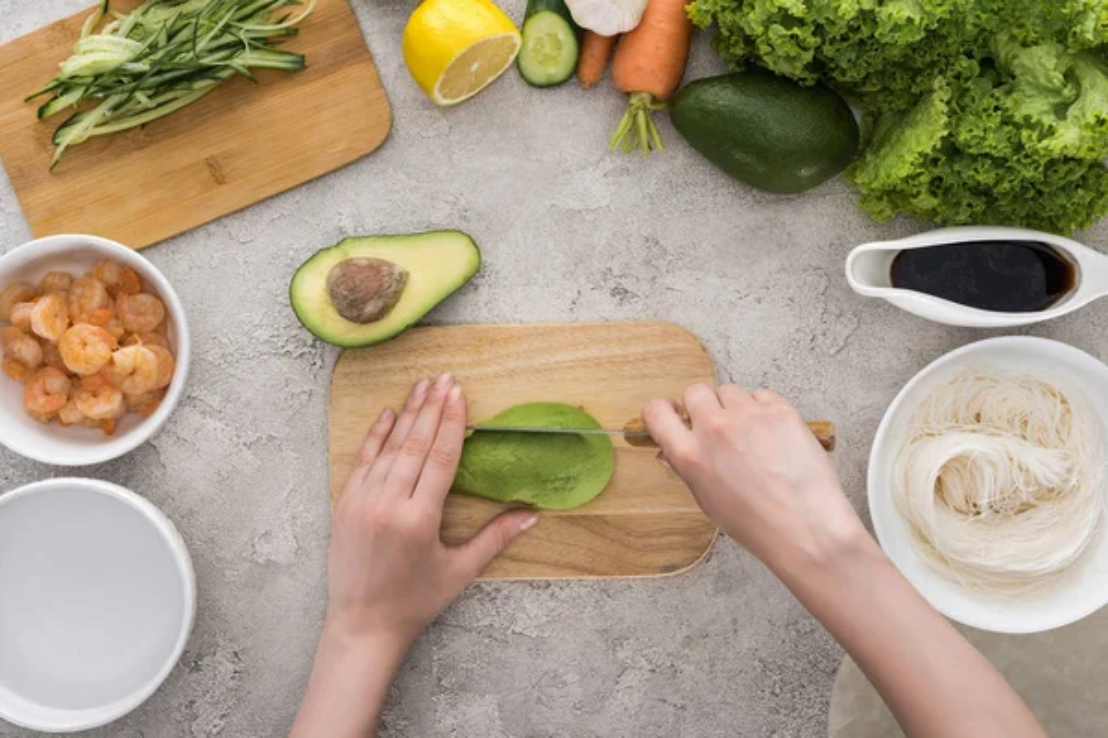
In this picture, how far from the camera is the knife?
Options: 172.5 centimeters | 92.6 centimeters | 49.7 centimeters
92.6 centimeters

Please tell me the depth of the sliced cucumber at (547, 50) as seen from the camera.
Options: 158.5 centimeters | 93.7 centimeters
93.7 centimeters

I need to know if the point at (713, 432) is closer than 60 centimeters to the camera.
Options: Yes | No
No

